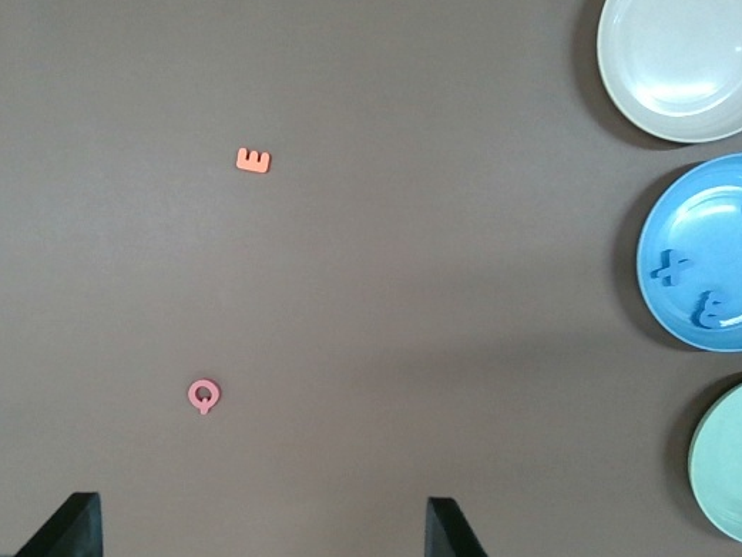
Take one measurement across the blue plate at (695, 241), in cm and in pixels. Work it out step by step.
Actual size ≈ 17.8 cm
Edge pixels: (693, 168), (693, 345)
Apparent size = 345 - 168 = 177 px
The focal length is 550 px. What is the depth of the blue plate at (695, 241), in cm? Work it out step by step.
Distance = focal length * actual size / apparent size = 550 * 17.8 / 177 = 55.3 cm
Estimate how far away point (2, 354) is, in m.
0.603
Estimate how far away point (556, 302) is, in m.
0.580
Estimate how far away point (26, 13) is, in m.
0.552
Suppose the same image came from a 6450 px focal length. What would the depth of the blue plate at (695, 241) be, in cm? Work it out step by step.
Distance = focal length * actual size / apparent size = 6450 * 17.8 / 177 = 648.6 cm
